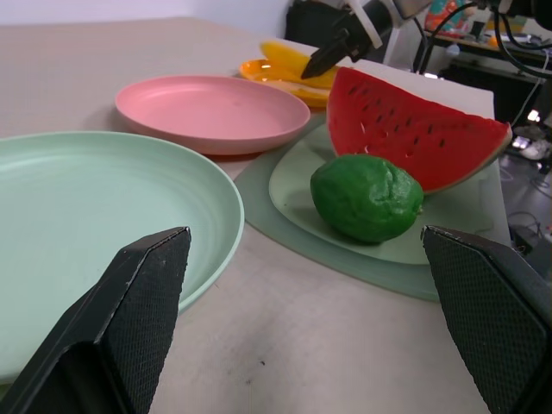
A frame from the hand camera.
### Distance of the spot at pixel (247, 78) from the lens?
46.0 centimeters

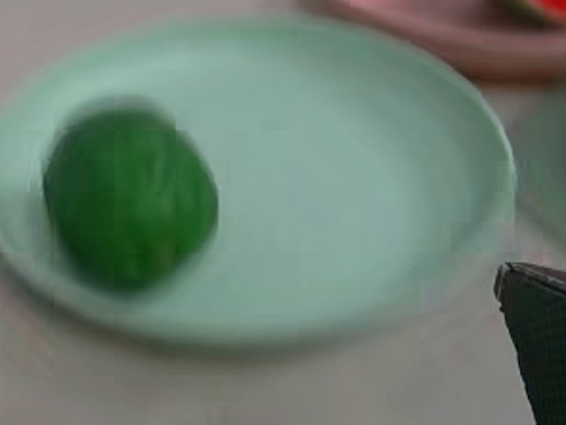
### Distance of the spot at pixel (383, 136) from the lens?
30.5 centimeters

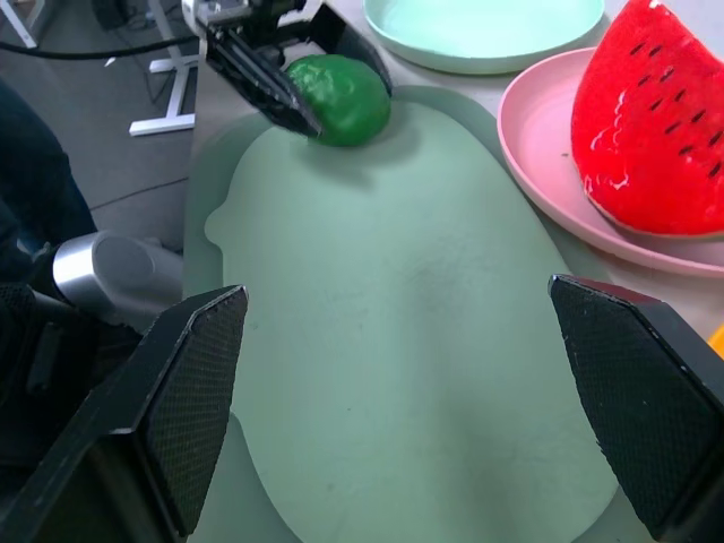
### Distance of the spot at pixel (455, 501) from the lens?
16.2 centimeters

